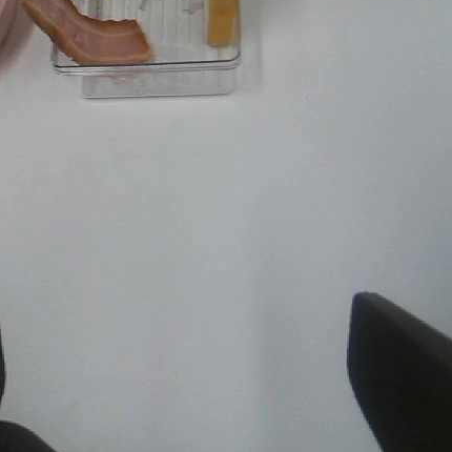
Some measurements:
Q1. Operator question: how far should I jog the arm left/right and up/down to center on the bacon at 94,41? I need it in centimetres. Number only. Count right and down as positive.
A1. -4.8, -4.3

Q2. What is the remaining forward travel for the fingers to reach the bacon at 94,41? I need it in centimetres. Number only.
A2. 30.7

